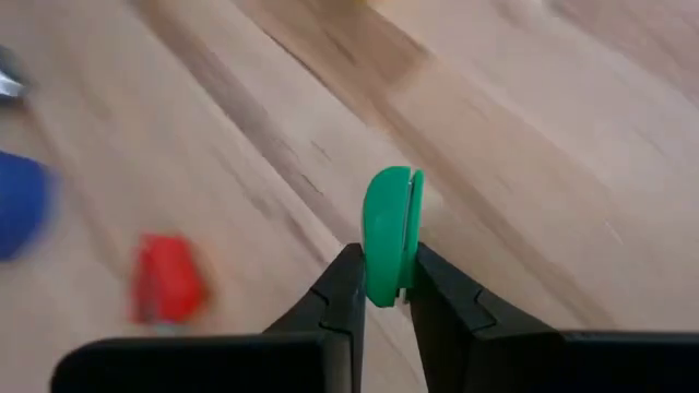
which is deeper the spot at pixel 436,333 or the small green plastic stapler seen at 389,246 small green plastic stapler seen at 389,246
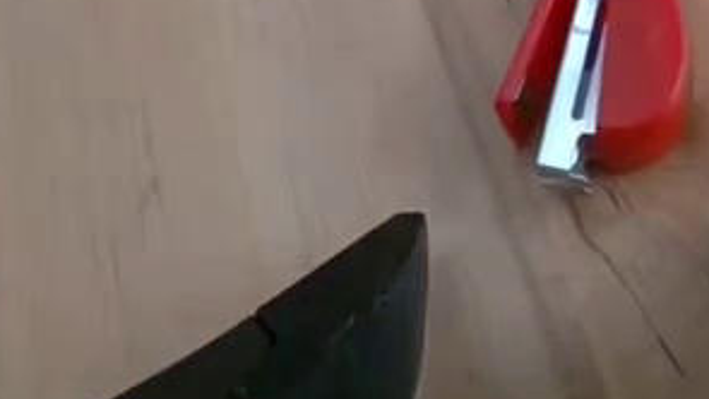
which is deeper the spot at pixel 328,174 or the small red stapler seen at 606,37 spot at pixel 328,174
